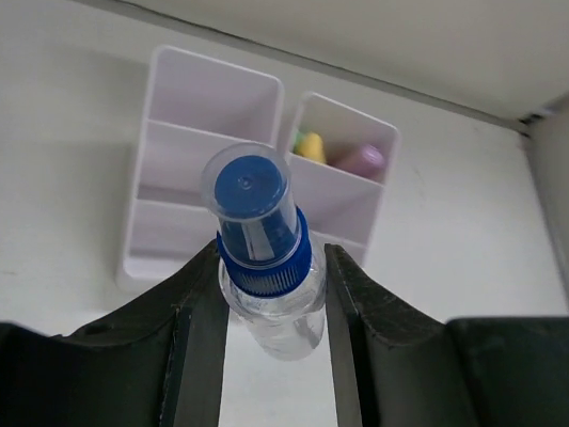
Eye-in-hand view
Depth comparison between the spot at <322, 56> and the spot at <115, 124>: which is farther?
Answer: the spot at <322, 56>
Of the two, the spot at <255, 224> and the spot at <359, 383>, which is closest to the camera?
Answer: the spot at <359, 383>
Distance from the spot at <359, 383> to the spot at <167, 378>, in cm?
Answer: around 3.2 centimetres
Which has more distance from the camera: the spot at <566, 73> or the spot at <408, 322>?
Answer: the spot at <566, 73>
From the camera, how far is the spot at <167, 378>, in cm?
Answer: around 7.2 centimetres
